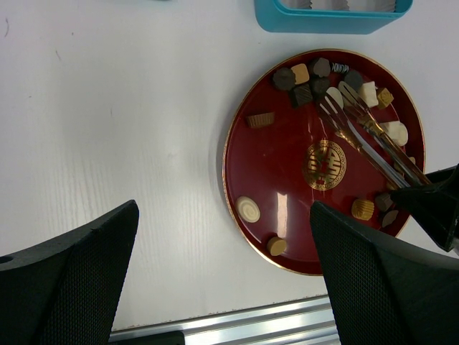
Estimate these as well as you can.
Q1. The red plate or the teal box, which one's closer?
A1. The teal box.

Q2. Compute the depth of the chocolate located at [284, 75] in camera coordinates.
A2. Approx. 34.8 centimetres.

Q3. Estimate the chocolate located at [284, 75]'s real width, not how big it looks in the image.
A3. Approx. 2.9 centimetres.

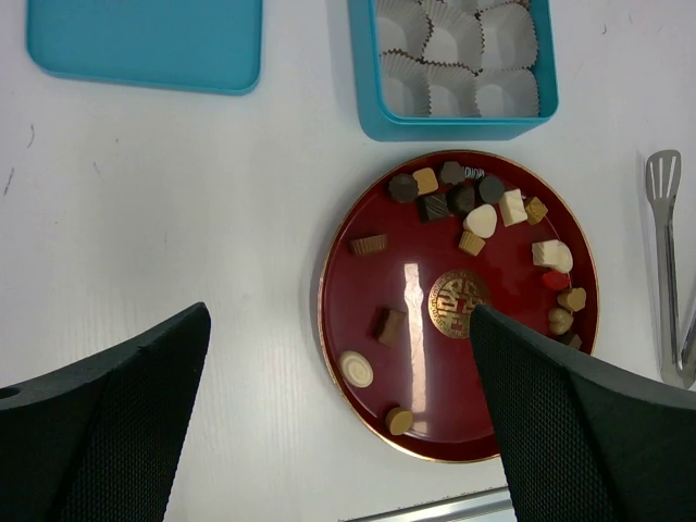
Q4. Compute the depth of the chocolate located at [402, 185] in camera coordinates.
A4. Approx. 39.9 centimetres.

